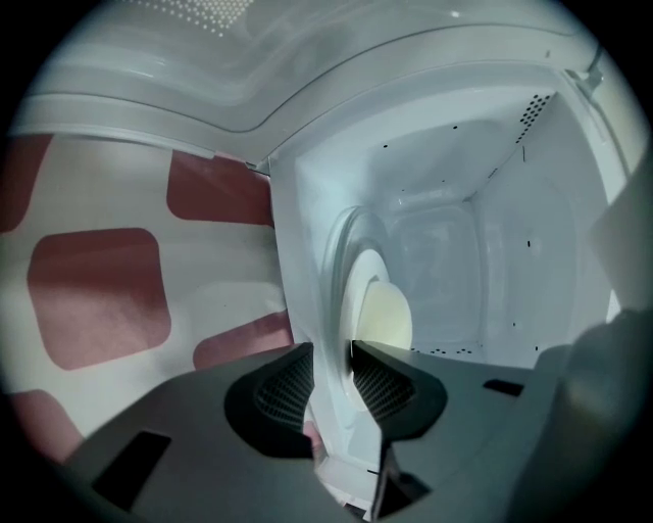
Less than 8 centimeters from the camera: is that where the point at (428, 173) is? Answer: No.
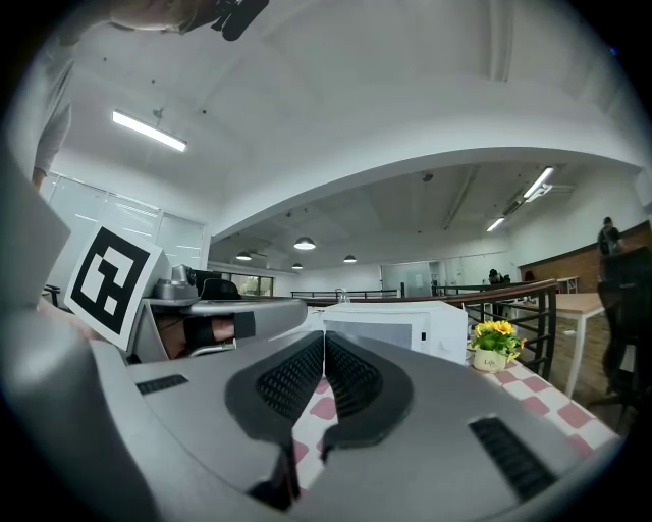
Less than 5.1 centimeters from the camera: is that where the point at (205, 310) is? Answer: No.
